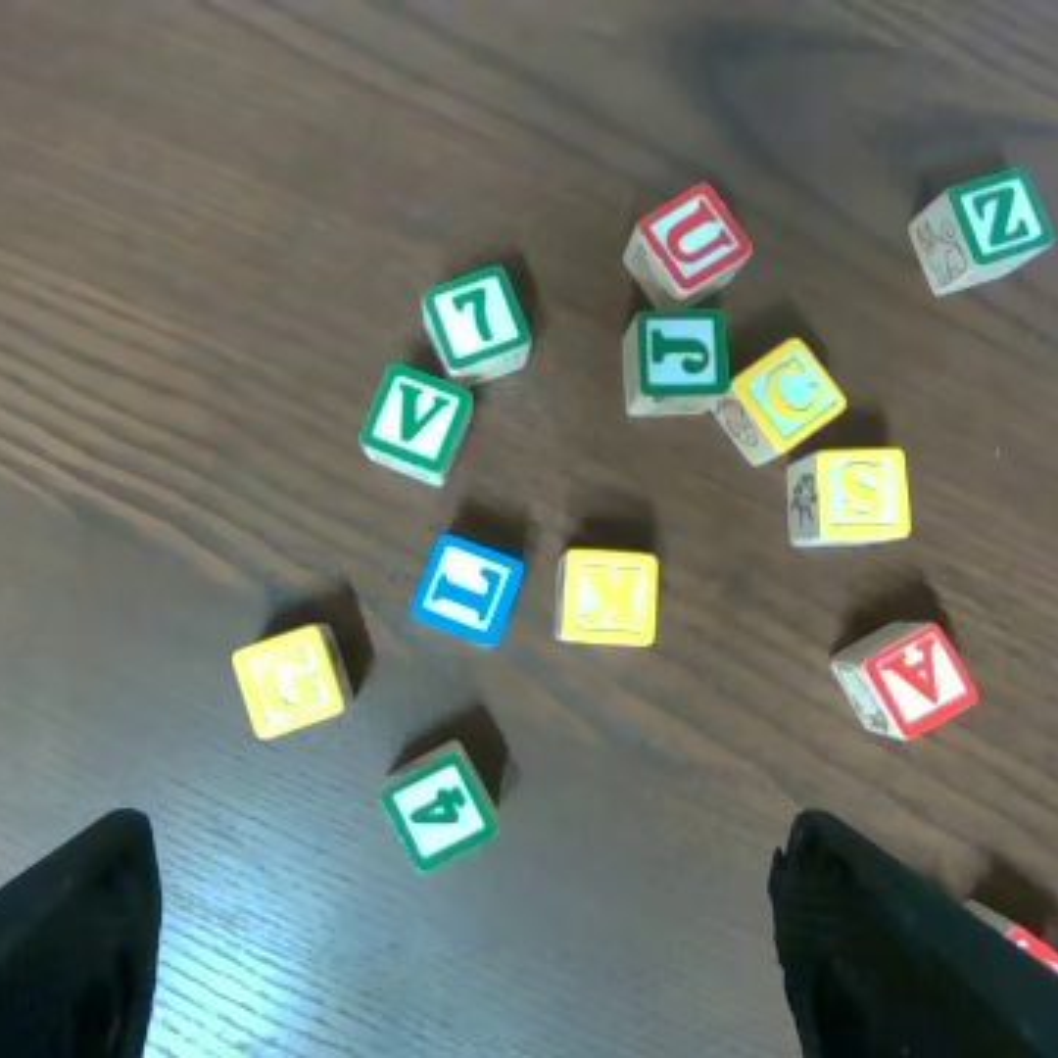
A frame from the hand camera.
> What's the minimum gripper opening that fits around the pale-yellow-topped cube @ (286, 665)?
About 33 millimetres.
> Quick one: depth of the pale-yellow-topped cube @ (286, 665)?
About 310 millimetres.
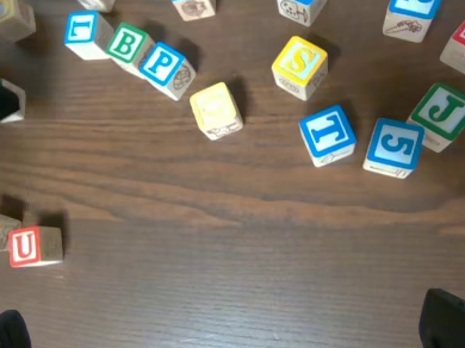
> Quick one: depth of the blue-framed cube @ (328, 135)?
About 263 millimetres.
